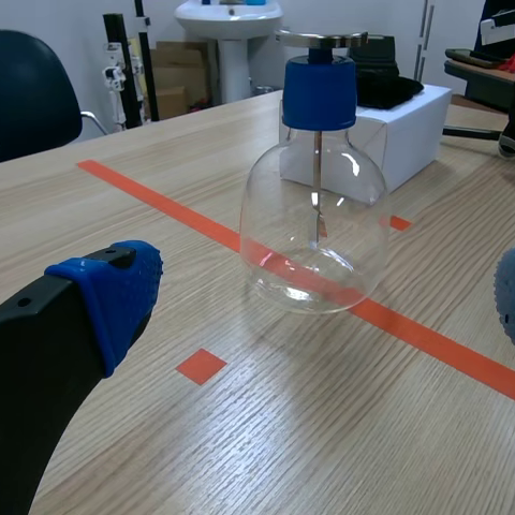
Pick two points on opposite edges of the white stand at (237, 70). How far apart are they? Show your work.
Real span ~ 15.6 cm
Edge pixels: (219, 72), (248, 70)
Span in pixels = sqrt((248 - 219)**2 + (72 - 70)**2) = 29 px
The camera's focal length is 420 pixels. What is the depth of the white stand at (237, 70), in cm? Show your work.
Depth = focal length * real span / span in pixels = 420 * 15.6 / 29 = 225.9 cm
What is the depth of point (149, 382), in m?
0.219
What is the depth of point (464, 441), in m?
0.195
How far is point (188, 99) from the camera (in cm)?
242.3
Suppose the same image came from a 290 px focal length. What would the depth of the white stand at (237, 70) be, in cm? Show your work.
Depth = focal length * real span / span in pixels = 290 * 15.6 / 29 = 156.0 cm
